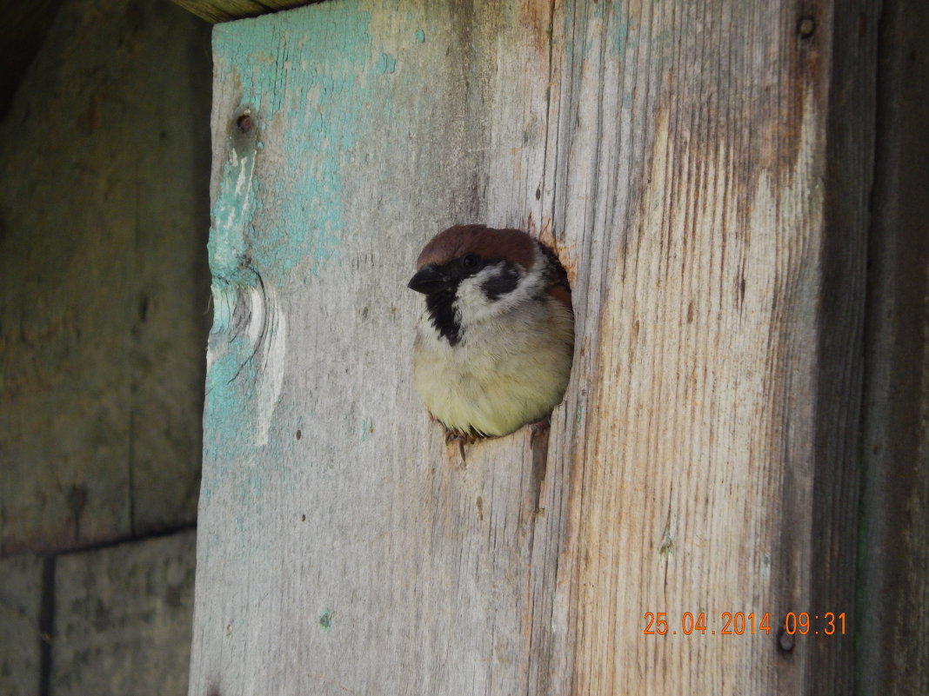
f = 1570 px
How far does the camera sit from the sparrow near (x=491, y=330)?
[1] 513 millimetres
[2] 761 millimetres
[1] 513 millimetres
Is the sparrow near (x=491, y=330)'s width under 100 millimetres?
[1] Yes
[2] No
[1] Yes
